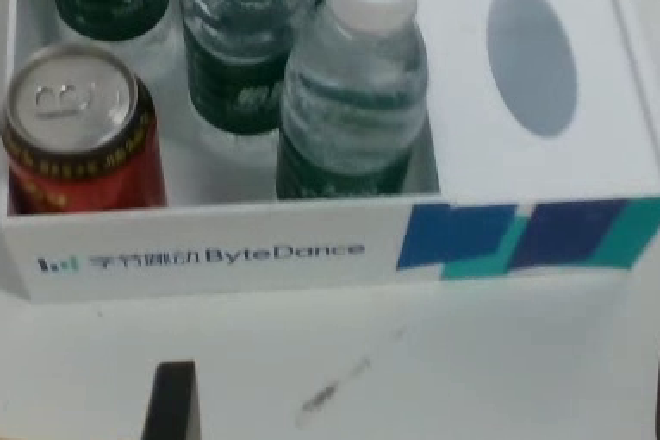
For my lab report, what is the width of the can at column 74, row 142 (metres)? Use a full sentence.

The can at column 74, row 142 is roughly 0.06 m across.

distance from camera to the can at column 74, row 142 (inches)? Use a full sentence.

The can at column 74, row 142 is at a depth of 16 in.

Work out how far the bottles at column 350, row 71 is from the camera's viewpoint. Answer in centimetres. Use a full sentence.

Seen from the camera, the bottles at column 350, row 71 lies at a depth of 39 cm.

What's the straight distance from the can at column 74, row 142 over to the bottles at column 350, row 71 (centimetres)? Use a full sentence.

The distance of the can at column 74, row 142 from the bottles at column 350, row 71 is about 11 cm.

